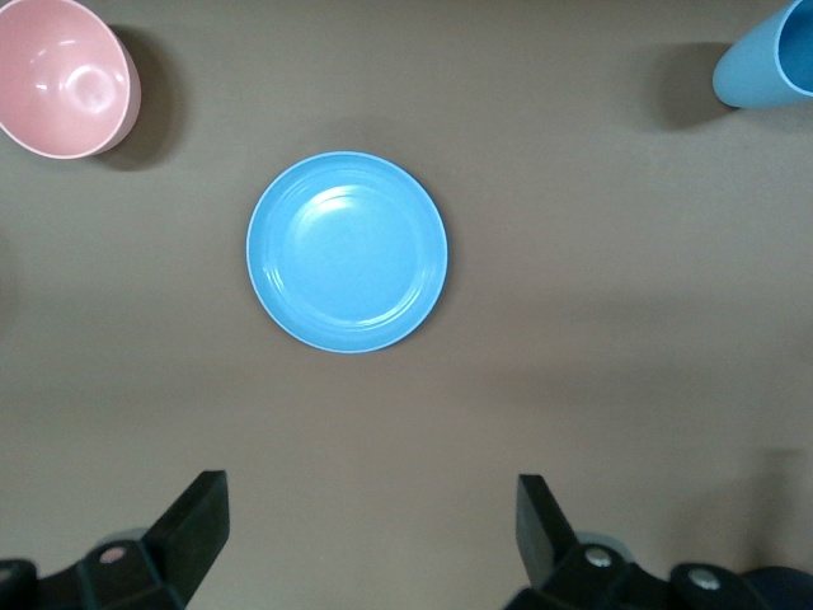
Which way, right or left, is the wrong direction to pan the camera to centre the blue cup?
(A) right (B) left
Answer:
B
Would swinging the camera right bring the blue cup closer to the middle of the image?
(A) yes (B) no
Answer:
A
